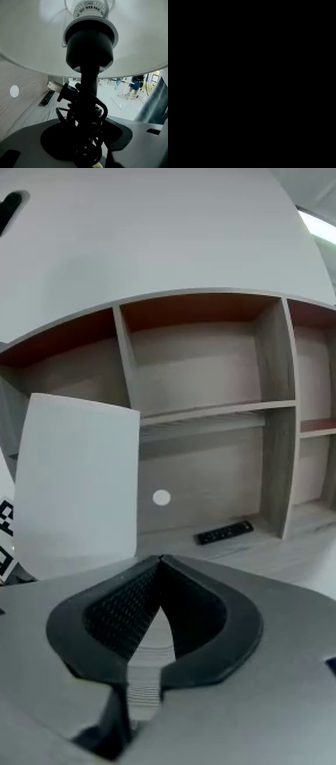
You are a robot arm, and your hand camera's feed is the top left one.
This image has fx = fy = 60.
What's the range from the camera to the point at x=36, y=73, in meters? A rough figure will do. Its depth is about 0.30m.
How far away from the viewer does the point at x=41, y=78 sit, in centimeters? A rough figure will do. I'd say 35cm.
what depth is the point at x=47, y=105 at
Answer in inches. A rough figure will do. Depth: 11in.
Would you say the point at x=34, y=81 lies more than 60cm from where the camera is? No
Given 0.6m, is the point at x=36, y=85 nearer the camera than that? Yes
